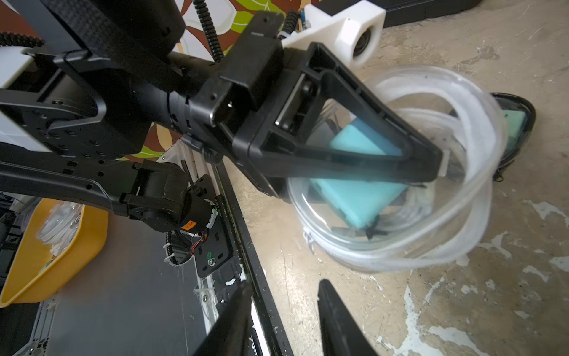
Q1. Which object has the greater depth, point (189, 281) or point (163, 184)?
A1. point (189, 281)

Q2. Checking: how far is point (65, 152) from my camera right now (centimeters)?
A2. 15.2

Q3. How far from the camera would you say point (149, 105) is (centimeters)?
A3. 13.8

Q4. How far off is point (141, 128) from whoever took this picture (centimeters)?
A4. 15.7

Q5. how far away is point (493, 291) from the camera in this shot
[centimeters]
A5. 19.6

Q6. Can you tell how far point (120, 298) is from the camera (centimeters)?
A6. 41.2

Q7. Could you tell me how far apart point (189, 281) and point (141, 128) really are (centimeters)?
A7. 29.3

